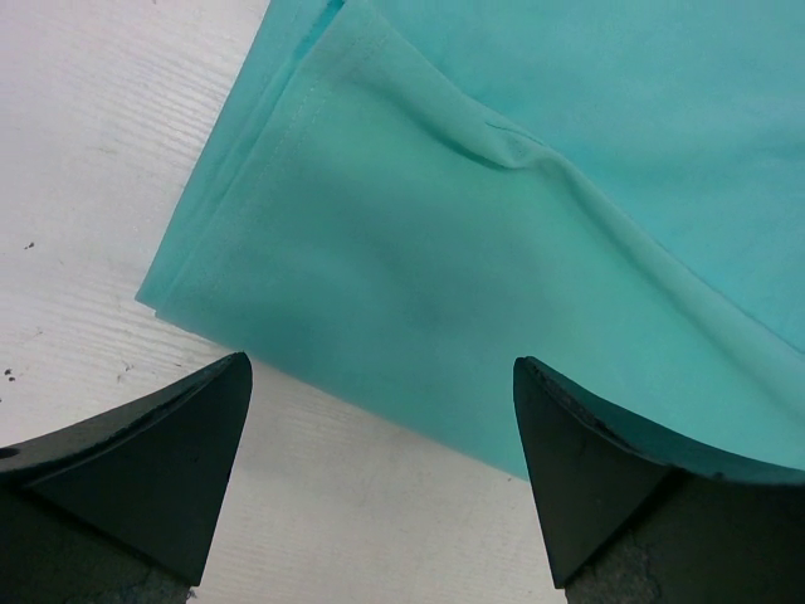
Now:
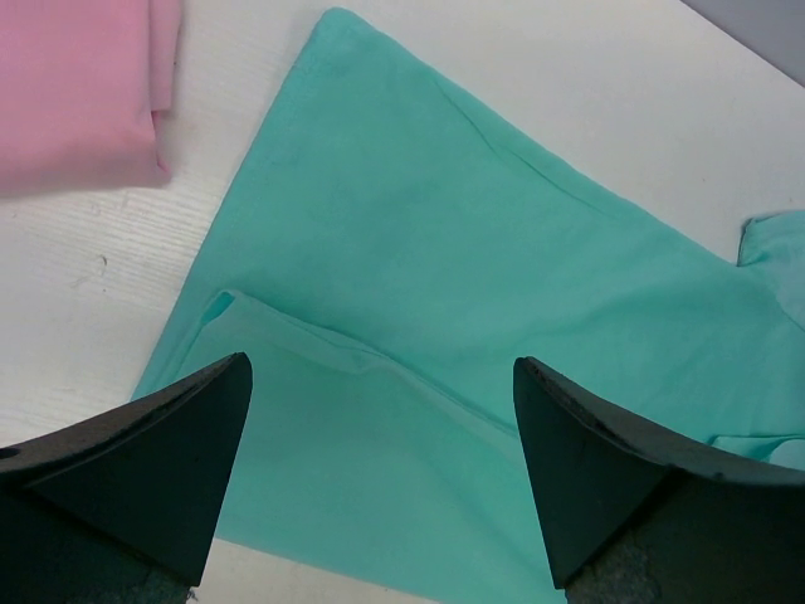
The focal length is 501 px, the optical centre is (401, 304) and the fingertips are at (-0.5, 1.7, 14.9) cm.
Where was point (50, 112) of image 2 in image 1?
out of view
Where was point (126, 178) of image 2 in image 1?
out of view
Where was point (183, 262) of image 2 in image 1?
out of view
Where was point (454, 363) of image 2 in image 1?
[642, 178]
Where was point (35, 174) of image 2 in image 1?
out of view
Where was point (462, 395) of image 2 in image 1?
[647, 229]
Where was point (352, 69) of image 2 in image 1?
out of view
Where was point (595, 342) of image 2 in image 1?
out of view
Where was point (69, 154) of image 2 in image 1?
out of view
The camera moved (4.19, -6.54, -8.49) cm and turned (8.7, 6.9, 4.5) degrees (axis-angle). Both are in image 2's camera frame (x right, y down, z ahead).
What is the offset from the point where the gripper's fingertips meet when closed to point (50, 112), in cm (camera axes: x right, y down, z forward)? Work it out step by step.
In image 1: out of view, so can't triangulate
Depth by eye ≈ 21.1 cm
Right of the camera ≈ -15.0 cm
Down from the camera ≈ -8.1 cm
Offset = (right, down, depth) - fingertips = (-15.0, -8.1, 21.1) - (-0.5, 1.7, 14.9) = (-14.5, -9.8, 6.2) cm
Between the fingers? no
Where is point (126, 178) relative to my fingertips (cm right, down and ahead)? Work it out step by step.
In image 1: out of view, so can't triangulate
Depth by eye ≈ 24.5 cm
Right of the camera ≈ -13.6 cm
Down from the camera ≈ -6.2 cm
Offset = (right, down, depth) - fingertips = (-13.6, -6.2, 24.5) - (-0.5, 1.7, 14.9) = (-13.1, -7.9, 9.6) cm
Between the fingers? no
